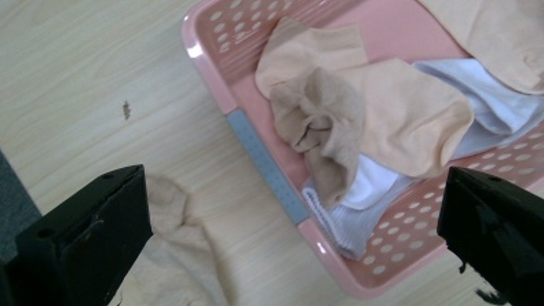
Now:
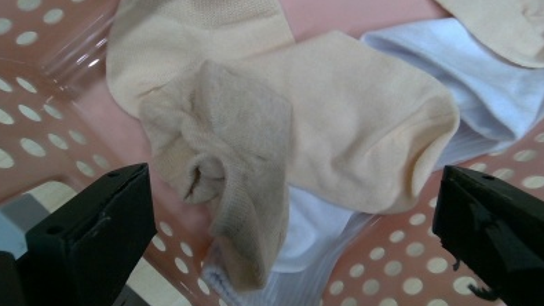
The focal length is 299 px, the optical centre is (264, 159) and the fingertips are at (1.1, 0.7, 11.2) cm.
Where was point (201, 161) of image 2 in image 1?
[314, 119]
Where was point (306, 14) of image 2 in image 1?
[377, 48]
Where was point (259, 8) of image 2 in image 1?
[349, 42]
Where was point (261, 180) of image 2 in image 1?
[349, 133]
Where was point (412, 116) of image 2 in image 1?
[443, 113]
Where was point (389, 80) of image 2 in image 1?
[428, 89]
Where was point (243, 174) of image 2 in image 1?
[339, 127]
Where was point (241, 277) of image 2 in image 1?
[332, 188]
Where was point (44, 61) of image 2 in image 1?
[223, 60]
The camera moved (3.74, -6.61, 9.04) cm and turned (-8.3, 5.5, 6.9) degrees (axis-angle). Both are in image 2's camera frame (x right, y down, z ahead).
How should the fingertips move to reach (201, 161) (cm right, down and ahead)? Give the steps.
Same point in image 1: (314, 119)
Lens distortion: small
With the camera's turn undone = (314, 119) rotated by (8.3, -5.5, -6.9) degrees = (278, 70)
Disparity in y = 70 - 161 = -91 px
Pixels from centre = 70 - 159 = -89 px
Depth = (focal length * move down - pixels from centre * move ahead) / disparity = (299 * (-6.61) - (-89) * 9.04) / (-91) = (-1976.39 - (-804.56)) / (-91) = -1171.83 / (-91) = 12.9 cm
Right of the camera = (x - centre x) * depth / focal length = (201 - 264) * 12.9 / 299 = -2.7 cm
Down from the camera = (y - centre y) * depth / focal length = (161 - 159) * 12.9 / 299 = 0.1 cm
Offset = (right, down, depth) - fingertips = (-2.7, 0.1, 12.9) - (1.1, 0.7, 11.2) = (-3.8, -0.6, 1.7) cm
Between the fingers? no
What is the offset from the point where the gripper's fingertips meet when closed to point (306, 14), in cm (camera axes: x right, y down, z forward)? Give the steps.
Same point in image 1: (377, 48)
Lens distortion: small
With the camera's turn undone = (377, 48) rotated by (8.3, -5.5, -6.9) degrees = (335, -12)
Disparity in x = 335 - 306 = 29 px
Pixels from centre = 335 - 264 = 71 px
Depth = (focal length * move right - pixels from centre * move ahead) / disparity = (299 * 3.74 - 71 * 9.04) / 29 = (1118.26 - 641.84) / 29 = 476.42 / 29 = 16.4 cm
Right of the camera = (x - centre x) * depth / focal length = (306 - 264) * 16.4 / 299 = 2.3 cm
Down from the camera = (y - centre y) * depth / focal length = (14 - 159) * 16.4 / 299 = -8.0 cm
Offset = (right, down, depth) - fingertips = (2.3, -8.0, 16.4) - (1.1, 0.7, 11.2) = (1.2, -8.7, 5.2) cm
Between the fingers? no
